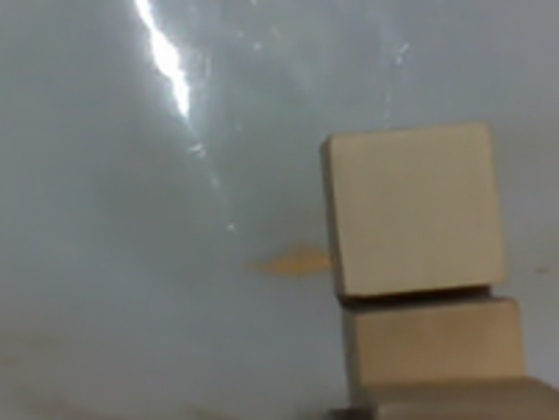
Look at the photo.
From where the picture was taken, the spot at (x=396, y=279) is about 22.7 centimetres away.
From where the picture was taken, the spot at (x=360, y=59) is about 25.7 centimetres away.
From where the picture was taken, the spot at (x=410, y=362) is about 22.3 centimetres away.
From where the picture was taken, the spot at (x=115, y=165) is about 25.6 centimetres away.
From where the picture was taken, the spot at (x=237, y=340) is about 25.5 centimetres away.
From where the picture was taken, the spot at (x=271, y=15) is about 25.7 centimetres away.
